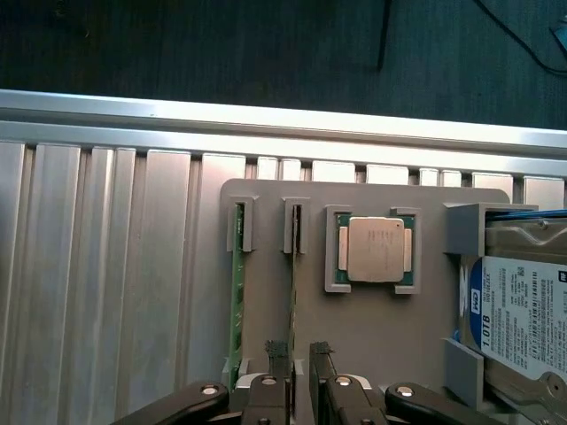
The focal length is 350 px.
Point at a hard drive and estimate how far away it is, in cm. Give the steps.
Position in the image: (512, 319)
Edges: (513, 212), (513, 406)
Size in the image = 406 - 212 = 194 px
Real size ~ 10.5 cm
Depth = focal length * real size / size in the image = 350 * 10.5 / 194 = 18.9 cm
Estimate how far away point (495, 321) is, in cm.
20.0
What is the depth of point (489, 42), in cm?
116.4
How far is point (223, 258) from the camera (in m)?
0.246
